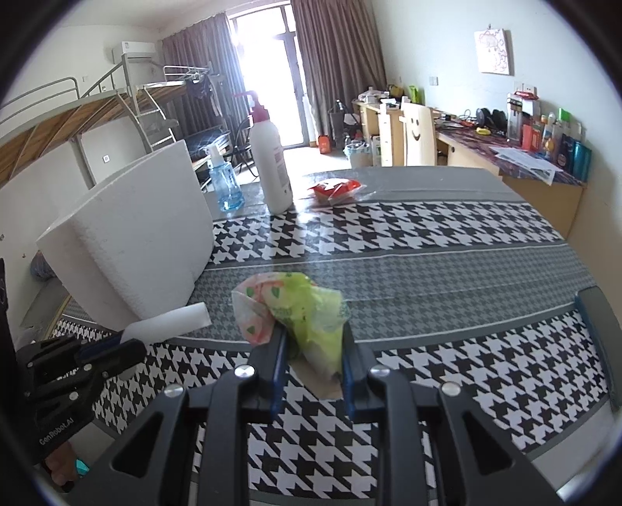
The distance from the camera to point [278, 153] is 31.3 cm.
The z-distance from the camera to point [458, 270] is 22.0 cm.
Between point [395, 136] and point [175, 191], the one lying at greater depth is point [395, 136].
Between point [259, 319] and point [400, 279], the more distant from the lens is point [400, 279].
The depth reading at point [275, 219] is 35.4 cm.
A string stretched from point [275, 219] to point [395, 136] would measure 155.0 cm.
